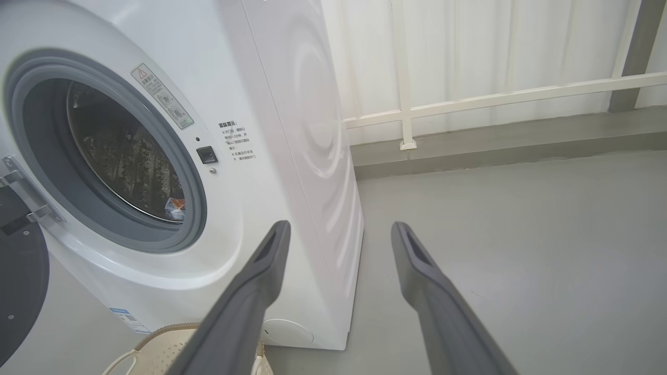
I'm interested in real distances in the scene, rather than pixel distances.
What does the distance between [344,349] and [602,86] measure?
4.499 feet

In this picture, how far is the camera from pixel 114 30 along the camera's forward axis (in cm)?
26.4

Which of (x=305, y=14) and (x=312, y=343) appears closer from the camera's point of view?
(x=305, y=14)

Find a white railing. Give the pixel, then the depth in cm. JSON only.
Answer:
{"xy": [500, 96], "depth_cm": 104.4}

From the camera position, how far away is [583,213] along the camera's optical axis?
2.380 ft

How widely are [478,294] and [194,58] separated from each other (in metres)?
0.69

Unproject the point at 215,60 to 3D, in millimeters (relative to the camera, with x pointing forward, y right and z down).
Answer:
(249, -115, -147)

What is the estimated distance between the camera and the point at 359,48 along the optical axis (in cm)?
107.9

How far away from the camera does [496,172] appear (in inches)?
40.22

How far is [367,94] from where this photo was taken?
1.18 m

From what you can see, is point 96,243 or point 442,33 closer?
point 96,243

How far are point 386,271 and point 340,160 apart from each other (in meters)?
0.34

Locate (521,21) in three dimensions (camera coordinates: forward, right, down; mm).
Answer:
(915, 714, -706)

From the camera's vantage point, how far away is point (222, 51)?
24.4 cm

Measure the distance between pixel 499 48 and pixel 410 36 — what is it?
1.158 ft

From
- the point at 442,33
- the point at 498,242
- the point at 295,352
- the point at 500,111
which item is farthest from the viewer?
the point at 500,111

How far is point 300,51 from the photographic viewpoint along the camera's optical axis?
1.362 feet

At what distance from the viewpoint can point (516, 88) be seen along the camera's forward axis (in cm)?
104.0
